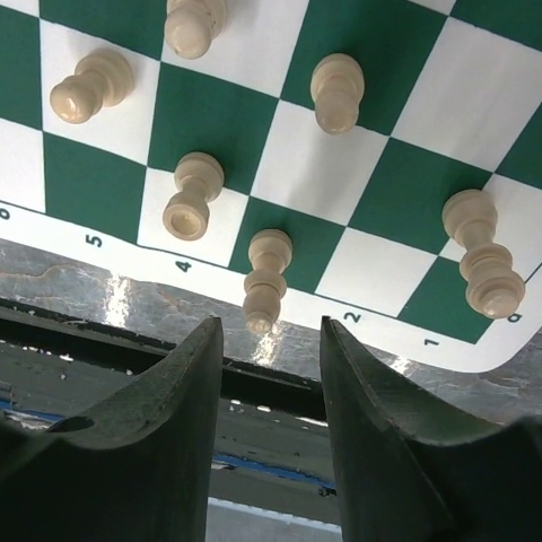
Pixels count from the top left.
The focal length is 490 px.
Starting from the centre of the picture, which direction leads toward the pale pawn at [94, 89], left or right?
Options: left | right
left
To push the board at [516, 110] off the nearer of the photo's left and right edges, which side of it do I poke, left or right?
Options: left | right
left
